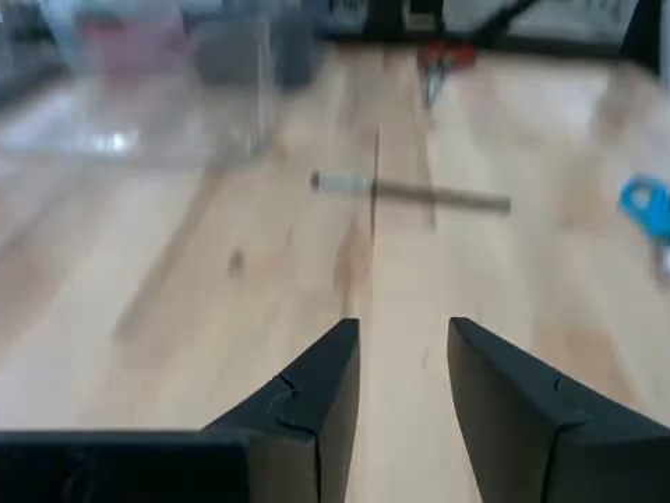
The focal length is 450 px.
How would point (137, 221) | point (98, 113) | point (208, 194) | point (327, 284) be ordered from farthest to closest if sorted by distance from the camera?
point (98, 113) > point (208, 194) > point (137, 221) > point (327, 284)

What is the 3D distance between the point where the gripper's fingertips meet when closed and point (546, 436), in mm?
51

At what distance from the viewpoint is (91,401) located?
20.5 cm

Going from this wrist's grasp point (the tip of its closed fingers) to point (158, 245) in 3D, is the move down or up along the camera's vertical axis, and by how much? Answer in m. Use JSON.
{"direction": "up", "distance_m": 0.024}

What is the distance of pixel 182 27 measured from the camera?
0.478 metres

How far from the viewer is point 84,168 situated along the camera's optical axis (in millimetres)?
363

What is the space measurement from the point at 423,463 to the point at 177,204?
9.38 inches

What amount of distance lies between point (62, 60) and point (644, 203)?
588 mm

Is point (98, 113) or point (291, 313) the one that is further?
point (98, 113)

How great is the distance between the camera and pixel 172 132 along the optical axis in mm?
413

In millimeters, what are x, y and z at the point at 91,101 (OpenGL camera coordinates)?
(-240, 149, -463)

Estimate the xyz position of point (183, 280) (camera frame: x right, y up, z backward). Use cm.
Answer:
(-8.7, -1.7, -26.6)

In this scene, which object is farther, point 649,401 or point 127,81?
point 127,81

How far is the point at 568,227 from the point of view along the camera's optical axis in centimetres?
30.9

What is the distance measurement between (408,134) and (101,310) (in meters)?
0.292

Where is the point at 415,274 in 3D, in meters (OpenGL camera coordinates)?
(0.049, -0.014, -0.270)

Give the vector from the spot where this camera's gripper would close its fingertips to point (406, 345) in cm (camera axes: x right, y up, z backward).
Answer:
(1.9, -2.8, -12.0)

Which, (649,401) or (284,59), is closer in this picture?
(649,401)

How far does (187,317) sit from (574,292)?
22.0cm

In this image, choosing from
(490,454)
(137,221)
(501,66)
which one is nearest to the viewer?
(490,454)

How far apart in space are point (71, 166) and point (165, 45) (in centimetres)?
19.9

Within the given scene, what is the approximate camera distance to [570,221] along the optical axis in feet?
1.029

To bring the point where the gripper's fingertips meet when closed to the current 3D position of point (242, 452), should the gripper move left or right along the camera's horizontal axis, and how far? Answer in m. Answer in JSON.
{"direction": "left", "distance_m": 0.025}

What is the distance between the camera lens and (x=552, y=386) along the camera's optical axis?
6.8cm

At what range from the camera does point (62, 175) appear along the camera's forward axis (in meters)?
0.355

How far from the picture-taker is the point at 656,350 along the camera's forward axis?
0.735 ft

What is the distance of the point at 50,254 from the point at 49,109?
0.235 m
